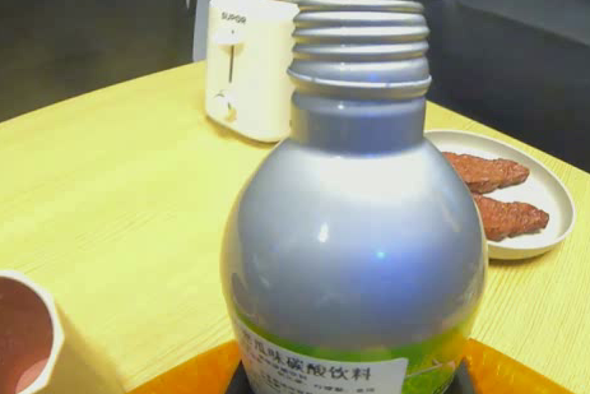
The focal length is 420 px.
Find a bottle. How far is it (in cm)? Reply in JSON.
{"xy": [354, 245], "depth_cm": 7.5}
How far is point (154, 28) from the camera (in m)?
0.945
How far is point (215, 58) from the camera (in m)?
0.427
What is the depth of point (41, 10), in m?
0.657
